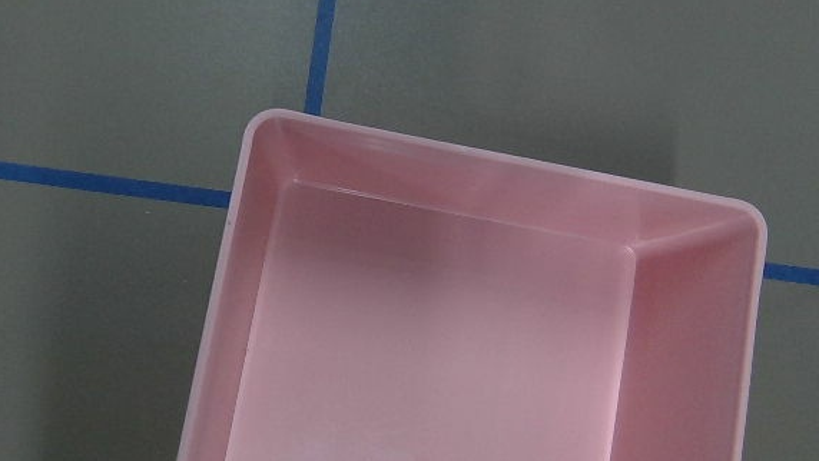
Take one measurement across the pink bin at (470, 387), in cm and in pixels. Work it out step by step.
Physical span ≈ 24.9 cm
Opposite edges: (201, 353), (739, 459)
Apparent span = √((739 − 201)² + (459 − 353)²) = 548 px
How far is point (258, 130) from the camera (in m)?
0.295
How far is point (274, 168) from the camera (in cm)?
35.3
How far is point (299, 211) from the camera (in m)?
0.390
